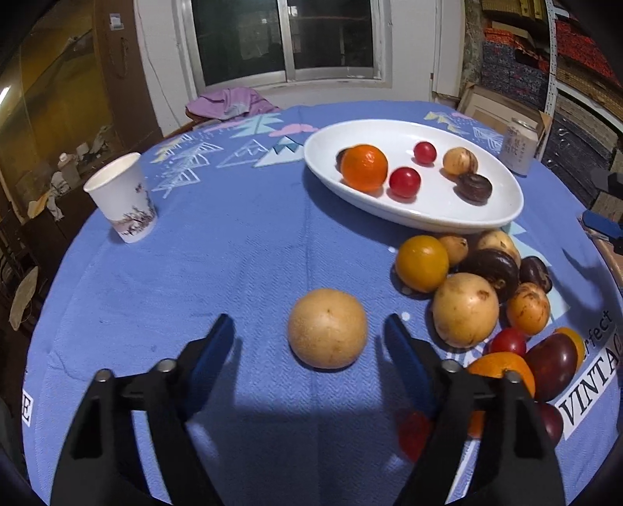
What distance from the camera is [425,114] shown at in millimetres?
449

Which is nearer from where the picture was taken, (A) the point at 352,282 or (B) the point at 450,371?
(B) the point at 450,371

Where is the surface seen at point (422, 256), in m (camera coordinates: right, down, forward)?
(0.071, 0.000, 0.136)

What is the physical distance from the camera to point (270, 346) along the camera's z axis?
137 millimetres

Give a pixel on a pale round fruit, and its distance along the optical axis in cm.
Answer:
[328,327], 10.7 cm

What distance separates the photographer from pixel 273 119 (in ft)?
1.44

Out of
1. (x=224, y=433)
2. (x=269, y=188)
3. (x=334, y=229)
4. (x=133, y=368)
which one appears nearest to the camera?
(x=224, y=433)

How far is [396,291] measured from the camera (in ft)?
0.51

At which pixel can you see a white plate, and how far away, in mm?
[425, 217], 149 mm

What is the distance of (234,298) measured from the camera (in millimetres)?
163

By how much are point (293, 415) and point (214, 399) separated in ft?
0.15

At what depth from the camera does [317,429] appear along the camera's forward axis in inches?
4.00

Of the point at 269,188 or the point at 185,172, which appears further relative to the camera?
the point at 185,172

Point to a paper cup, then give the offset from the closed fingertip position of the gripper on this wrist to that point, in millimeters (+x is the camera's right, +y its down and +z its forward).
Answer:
[122, 198], offset (-185, -93, 51)

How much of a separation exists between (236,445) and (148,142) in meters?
1.34

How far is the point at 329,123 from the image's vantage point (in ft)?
1.31

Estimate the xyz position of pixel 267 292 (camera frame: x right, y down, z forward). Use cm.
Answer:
(-2.8, 2.5, 16.4)

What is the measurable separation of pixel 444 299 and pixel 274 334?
0.340 feet

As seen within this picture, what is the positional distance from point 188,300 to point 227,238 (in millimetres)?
68

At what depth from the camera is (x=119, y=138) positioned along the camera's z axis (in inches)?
28.48

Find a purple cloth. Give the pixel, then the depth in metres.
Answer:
[230,101], 0.860 metres
